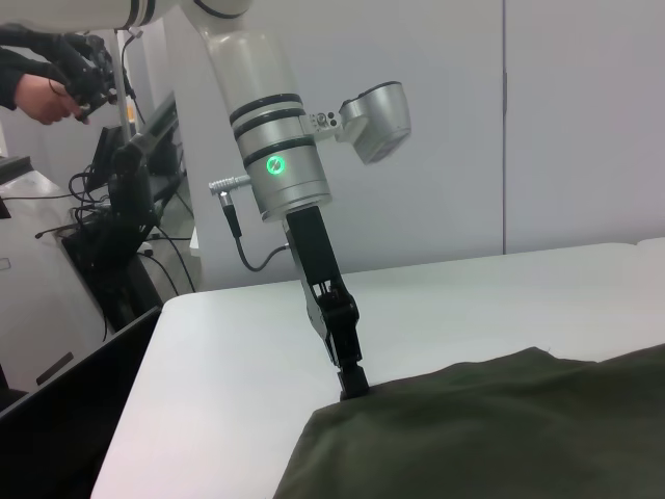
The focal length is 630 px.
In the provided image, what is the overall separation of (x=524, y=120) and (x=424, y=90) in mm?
134

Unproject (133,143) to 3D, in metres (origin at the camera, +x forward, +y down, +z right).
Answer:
(1.346, -0.230, -0.435)

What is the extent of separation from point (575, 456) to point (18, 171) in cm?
162.3

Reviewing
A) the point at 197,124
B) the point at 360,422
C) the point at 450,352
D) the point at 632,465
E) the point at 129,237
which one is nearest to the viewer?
the point at 632,465

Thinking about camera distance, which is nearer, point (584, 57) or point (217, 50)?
point (217, 50)

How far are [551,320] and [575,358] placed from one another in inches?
3.13

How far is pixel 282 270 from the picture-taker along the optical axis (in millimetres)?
819

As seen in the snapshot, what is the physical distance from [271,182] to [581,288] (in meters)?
0.40

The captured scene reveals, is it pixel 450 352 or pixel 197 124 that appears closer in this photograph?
pixel 450 352

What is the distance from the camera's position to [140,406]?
515 mm

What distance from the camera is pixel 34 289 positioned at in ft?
5.11

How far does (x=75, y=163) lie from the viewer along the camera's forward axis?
2.28 metres

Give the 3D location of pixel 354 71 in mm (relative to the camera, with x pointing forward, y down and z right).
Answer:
(756, -216, 20)

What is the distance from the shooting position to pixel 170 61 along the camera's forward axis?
0.73m

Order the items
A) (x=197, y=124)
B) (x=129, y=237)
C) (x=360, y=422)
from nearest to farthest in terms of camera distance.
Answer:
(x=360, y=422), (x=197, y=124), (x=129, y=237)

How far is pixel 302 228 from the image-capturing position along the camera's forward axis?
1.534 ft

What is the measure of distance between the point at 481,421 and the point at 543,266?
36.9 cm

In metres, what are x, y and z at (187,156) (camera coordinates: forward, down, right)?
(0.769, -0.116, -0.183)

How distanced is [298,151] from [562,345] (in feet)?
0.96

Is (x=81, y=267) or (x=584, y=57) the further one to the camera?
(x=81, y=267)

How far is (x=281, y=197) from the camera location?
45.5 centimetres

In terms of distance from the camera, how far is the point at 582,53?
2.559 ft

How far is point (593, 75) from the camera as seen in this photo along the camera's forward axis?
0.79 metres
